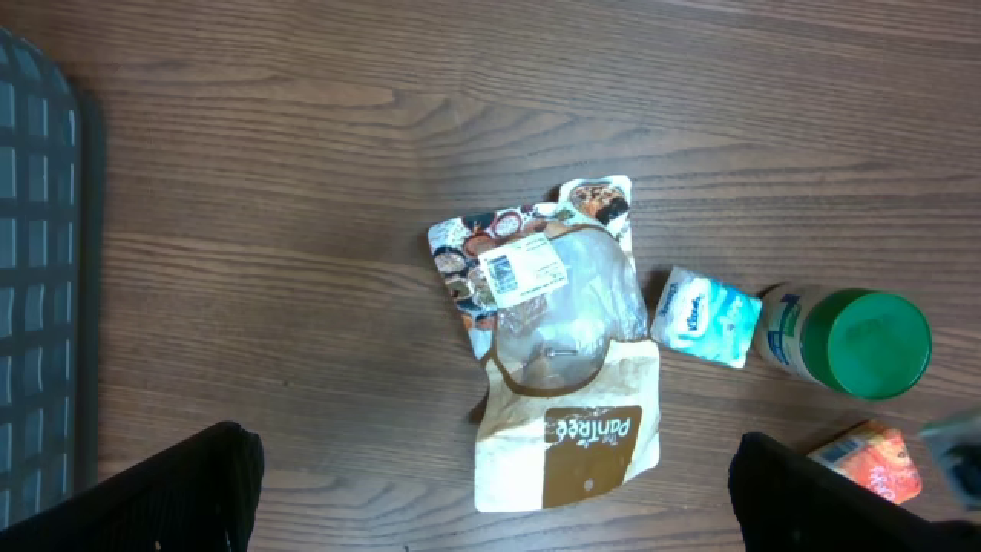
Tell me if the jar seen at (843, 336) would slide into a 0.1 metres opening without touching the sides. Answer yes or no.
Yes
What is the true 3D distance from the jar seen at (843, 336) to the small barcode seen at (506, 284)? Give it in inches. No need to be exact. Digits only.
8
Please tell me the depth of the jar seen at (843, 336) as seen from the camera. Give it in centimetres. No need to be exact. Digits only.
29
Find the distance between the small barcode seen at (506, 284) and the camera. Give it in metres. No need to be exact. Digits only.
0.32
